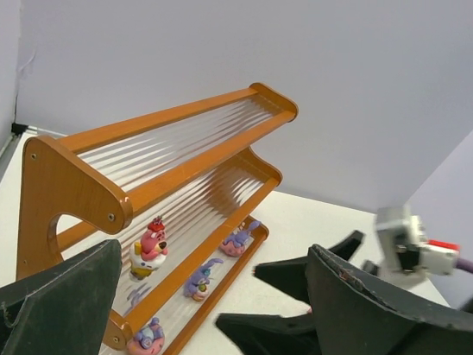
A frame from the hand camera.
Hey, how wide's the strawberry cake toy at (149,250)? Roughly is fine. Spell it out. Four centimetres
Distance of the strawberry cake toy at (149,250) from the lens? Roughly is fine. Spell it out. Thirty-five centimetres
